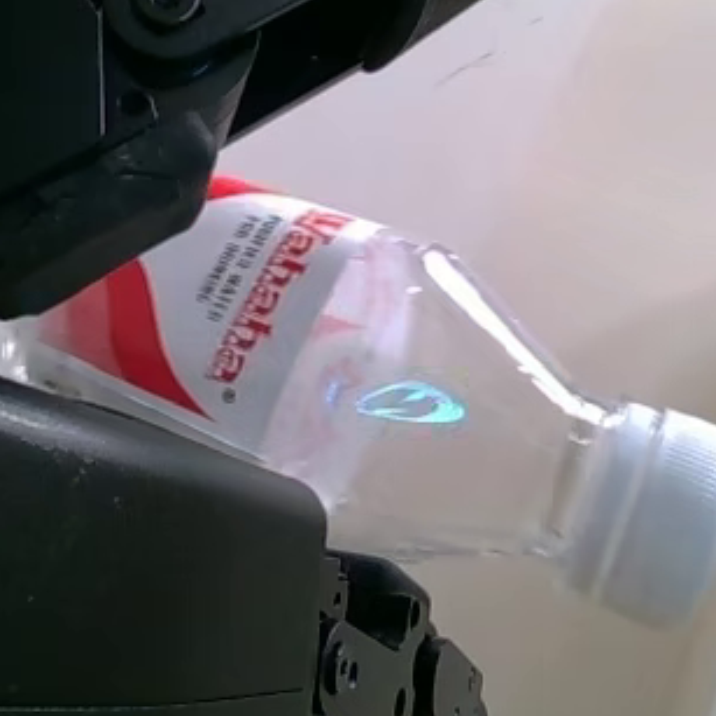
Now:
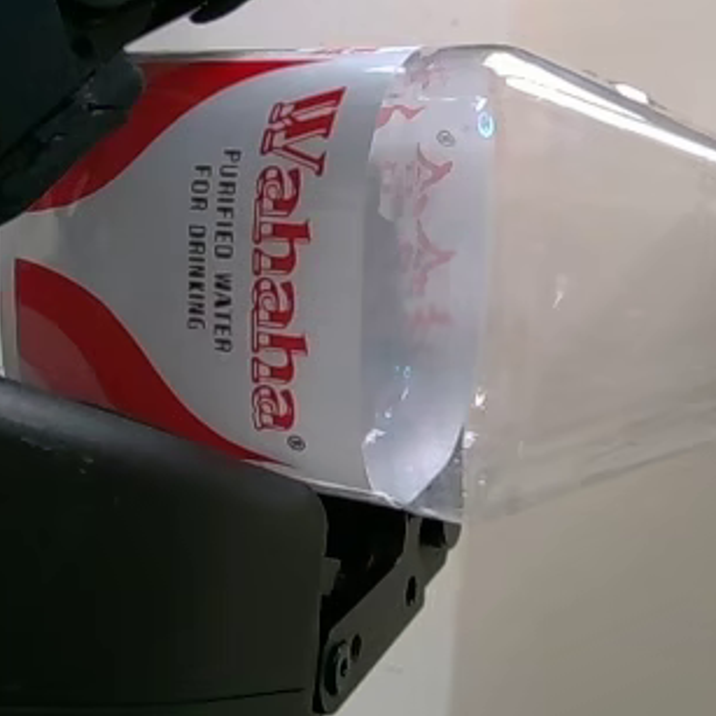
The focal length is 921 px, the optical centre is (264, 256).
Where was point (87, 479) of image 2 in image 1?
on the gripper
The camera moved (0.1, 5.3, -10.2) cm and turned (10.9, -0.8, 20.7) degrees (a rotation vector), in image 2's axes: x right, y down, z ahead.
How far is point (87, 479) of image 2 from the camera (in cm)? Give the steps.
In image 1: it moves with the camera, so can't triangulate
Depth by eye ≈ 6.6 cm
